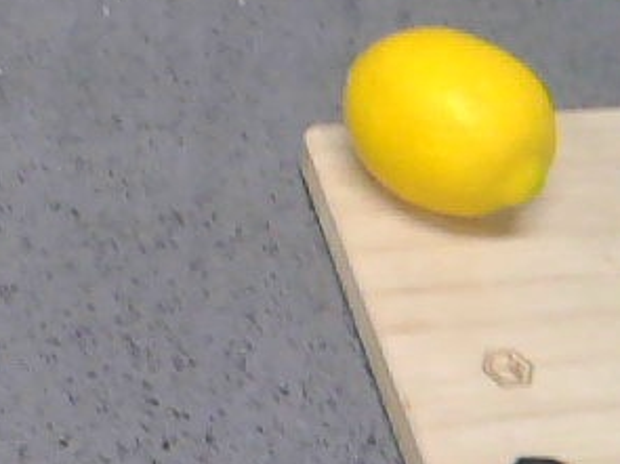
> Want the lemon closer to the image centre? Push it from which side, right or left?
right
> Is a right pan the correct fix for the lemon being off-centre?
yes
